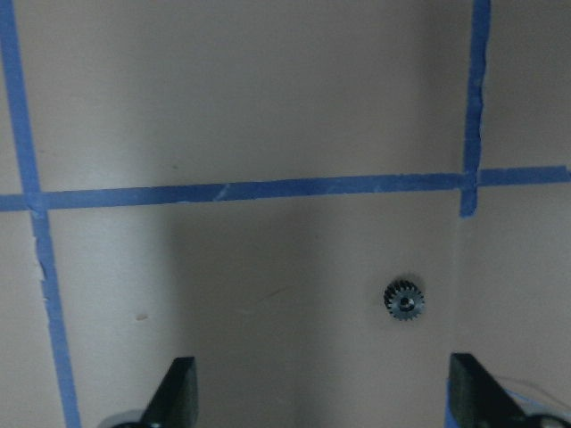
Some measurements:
In which lateral direction, left or right, does the gear at (403, 299) sit relative to the gripper?
A. right
B. left

A

How far to go forward till I'm level with the gear at (403, 299)?
A. 8.7 inches
B. 13.9 inches
C. 5.4 inches
D. 3.4 inches

D

